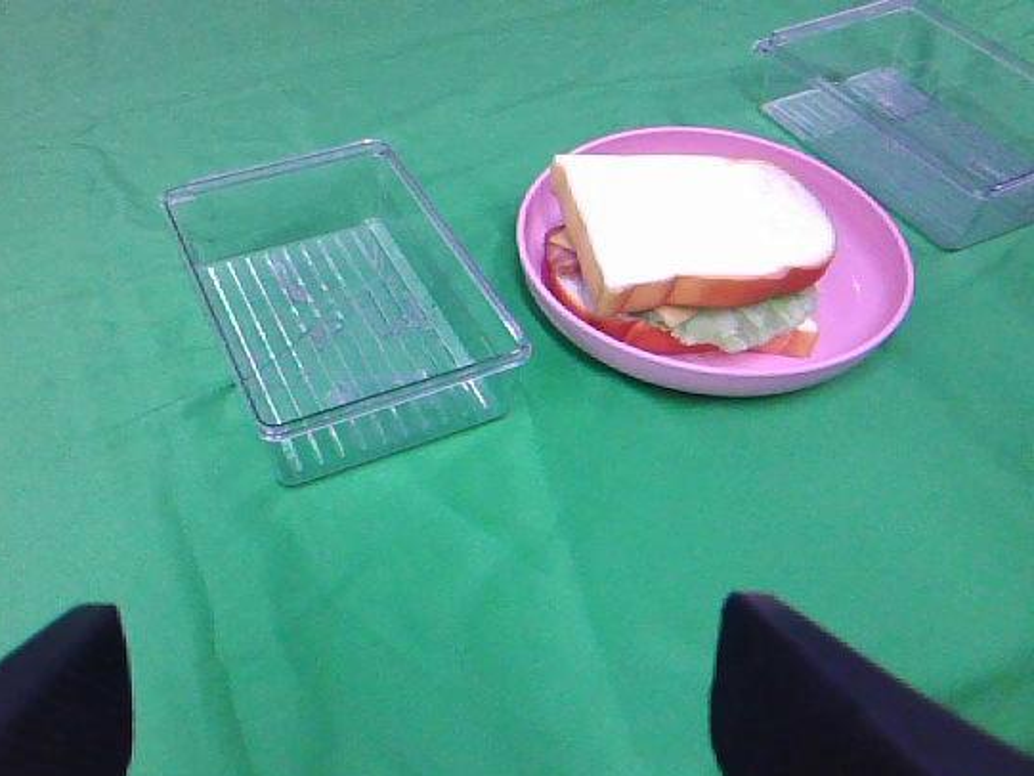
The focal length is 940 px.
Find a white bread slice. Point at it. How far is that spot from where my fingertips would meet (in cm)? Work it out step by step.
Where the fingertips would meet: at (418, 665), depth ≈ 12.1 cm
White bread slice: at (671, 230), depth ≈ 48.2 cm
Ahead = object depth − fingertip depth = 48.2 − 12.1 = 36.1 cm
Right of the fingertips ≈ 12.9 cm
Down from the fingertips ≈ -12.7 cm
Distance = √(ahead² + right² + down²) = √(36.1² + 12.9² + (-12.7)²) = 40.4 cm
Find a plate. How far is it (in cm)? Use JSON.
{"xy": [866, 291], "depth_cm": 52.0}
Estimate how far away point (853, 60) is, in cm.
68.1
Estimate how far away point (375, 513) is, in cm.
43.4
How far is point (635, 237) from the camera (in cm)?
47.9
